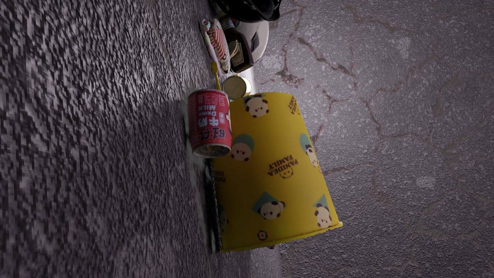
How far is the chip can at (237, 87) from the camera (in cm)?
108.6
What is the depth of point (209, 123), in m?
0.52
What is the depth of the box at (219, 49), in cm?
89.9
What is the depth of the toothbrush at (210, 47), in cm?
85.2
